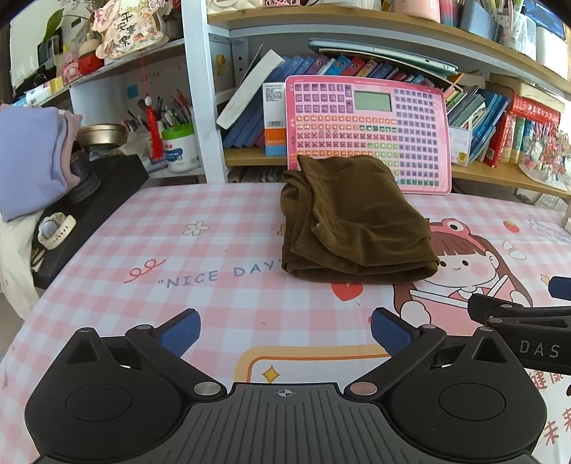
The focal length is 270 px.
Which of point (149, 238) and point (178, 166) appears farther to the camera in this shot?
point (178, 166)

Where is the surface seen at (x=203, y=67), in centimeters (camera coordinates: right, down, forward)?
(-14.2, -30.5, 36.6)

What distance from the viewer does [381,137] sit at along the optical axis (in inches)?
16.57

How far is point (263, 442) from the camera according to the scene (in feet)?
0.141

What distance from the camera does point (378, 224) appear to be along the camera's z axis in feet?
0.940

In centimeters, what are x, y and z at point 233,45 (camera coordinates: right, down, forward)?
(-13.7, -52.5, 54.5)

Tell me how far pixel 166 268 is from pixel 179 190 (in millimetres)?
233

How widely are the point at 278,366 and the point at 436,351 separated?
161mm

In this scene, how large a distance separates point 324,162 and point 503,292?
311 mm

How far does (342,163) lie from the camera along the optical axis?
1.194 feet

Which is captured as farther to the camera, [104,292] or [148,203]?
[148,203]

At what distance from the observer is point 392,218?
0.280m

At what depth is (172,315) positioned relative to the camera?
10.04 inches

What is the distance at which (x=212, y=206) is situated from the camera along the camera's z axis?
17.02 inches

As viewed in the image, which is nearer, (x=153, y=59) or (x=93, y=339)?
(x=93, y=339)

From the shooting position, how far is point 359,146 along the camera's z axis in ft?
1.398

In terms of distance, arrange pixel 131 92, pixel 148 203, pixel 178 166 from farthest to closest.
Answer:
pixel 131 92 → pixel 178 166 → pixel 148 203

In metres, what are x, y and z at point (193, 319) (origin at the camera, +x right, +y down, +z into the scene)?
(-0.046, 0.036, 0.124)

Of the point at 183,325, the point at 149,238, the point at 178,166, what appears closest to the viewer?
the point at 183,325

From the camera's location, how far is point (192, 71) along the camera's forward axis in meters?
0.370

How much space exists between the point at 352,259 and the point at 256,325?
0.113 meters

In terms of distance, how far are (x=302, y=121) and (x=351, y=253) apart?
0.899ft

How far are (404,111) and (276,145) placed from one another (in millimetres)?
249
